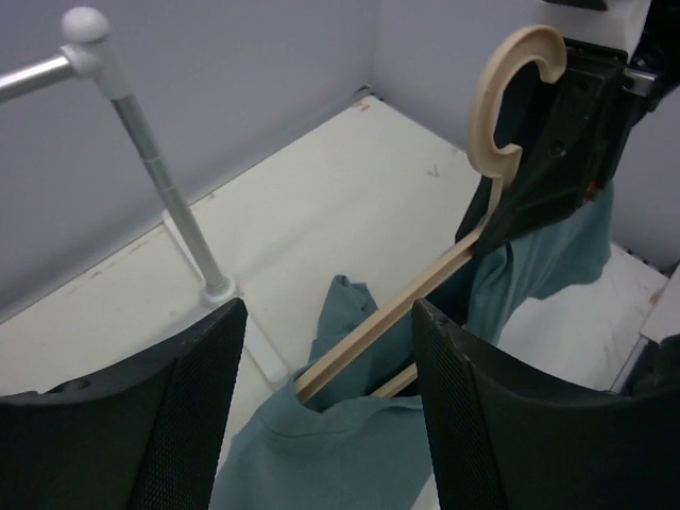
<question>Camera distance of pixel <618, 142> in centimeters?</question>
<answer>24.5</answer>
<question>Camera distance of pixel <625, 453> in centimeters?</question>
<answer>4.2</answer>
<question>Camera distance of pixel <480, 213> in centimeters?</question>
<answer>26.8</answer>
<question>Camera distance of pixel <356, 301> in centimeters?</question>
<answer>63.3</answer>
<question>Camera distance of pixel <305, 247> in centimeters?</question>
<answer>70.8</answer>
<question>Camera distance of pixel <357, 354> in centimeters?</question>
<answer>24.3</answer>
<question>Tell me the distance from the camera to pixel <55, 332>. Measure in centimeters.</question>
<answer>60.2</answer>
